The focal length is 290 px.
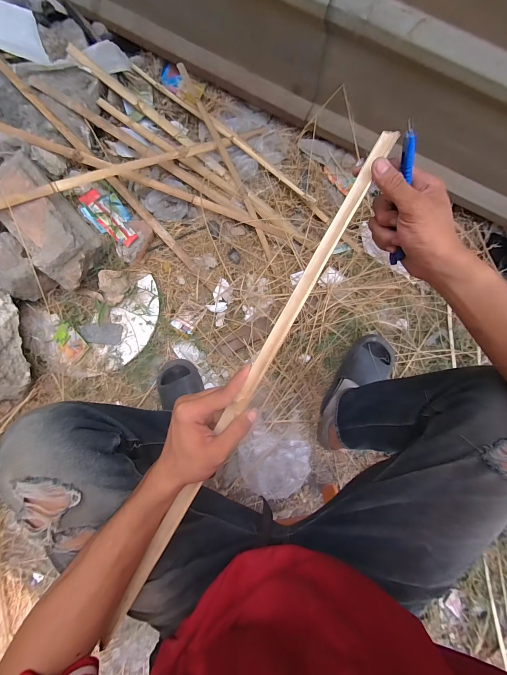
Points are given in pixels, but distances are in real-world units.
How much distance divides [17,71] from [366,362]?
4.118ft

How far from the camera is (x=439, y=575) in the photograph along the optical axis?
36.8 cm

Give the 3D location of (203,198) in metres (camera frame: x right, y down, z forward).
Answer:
(-0.150, -0.417, 0.858)

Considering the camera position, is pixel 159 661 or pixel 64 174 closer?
pixel 159 661

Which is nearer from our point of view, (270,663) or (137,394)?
(270,663)

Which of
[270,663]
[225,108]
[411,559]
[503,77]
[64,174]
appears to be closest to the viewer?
[270,663]

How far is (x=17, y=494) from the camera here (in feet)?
0.977

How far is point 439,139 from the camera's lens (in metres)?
0.821

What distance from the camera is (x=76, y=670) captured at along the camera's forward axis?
0.935 feet

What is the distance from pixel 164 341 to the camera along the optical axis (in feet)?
2.692

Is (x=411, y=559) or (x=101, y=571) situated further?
(x=411, y=559)

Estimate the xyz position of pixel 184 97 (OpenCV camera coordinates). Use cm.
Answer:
(-20.9, -73.2, 87.6)

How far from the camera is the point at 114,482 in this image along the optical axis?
1.150ft

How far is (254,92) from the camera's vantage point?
0.880 metres

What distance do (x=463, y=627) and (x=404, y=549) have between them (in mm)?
633

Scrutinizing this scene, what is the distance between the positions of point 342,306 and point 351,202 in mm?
543

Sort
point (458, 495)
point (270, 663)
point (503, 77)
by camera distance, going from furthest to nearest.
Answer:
point (503, 77)
point (458, 495)
point (270, 663)

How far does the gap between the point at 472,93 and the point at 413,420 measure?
30.29 inches

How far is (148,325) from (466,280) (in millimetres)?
733

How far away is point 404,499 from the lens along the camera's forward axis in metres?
0.387

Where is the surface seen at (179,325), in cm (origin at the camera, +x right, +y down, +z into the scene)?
(-21.2, -3.3, 81.7)

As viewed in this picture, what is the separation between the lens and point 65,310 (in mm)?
798

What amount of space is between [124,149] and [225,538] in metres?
1.014
